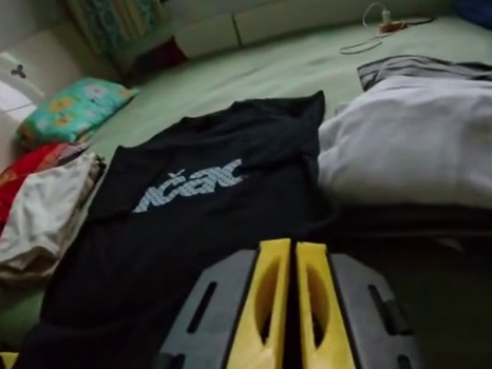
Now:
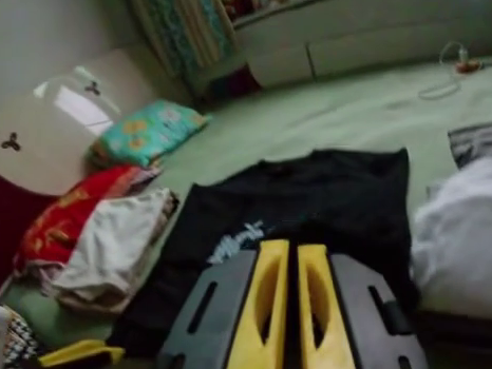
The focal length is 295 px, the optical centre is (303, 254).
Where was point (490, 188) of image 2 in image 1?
[388, 94]
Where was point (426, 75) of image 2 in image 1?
[348, 35]
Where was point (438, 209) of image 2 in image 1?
[340, 118]
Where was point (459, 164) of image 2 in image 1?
[366, 89]
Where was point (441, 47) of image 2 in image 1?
[364, 9]
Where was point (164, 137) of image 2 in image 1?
[90, 112]
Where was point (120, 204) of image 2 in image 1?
[48, 174]
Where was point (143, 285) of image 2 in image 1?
[71, 245]
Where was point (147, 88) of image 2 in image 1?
[72, 66]
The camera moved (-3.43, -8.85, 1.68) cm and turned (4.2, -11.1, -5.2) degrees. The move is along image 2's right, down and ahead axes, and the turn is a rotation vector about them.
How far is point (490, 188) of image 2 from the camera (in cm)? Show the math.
In image 1: (388, 94)
Lens distortion: too large to triangulate
Estimated depth ≈ 30.9 cm
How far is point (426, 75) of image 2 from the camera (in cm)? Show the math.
In image 1: (348, 35)
Lens distortion: too large to triangulate
Estimated depth ≈ 114.8 cm
